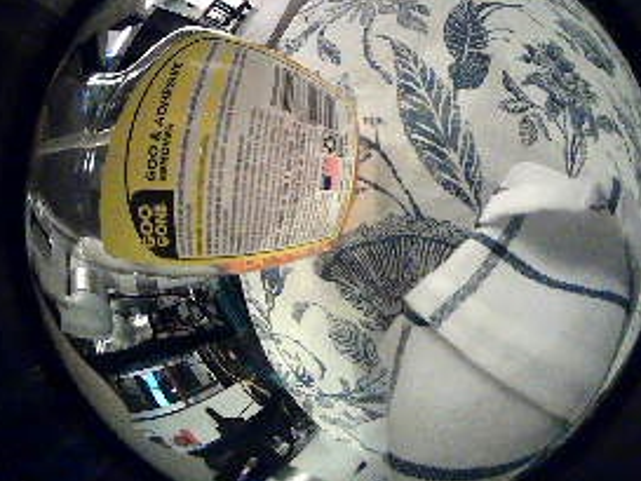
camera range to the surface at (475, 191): 6.2 cm
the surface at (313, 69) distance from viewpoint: 10.0 cm
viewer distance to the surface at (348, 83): 8.7 cm
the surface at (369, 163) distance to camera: 9.0 cm
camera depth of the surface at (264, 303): 16.3 cm
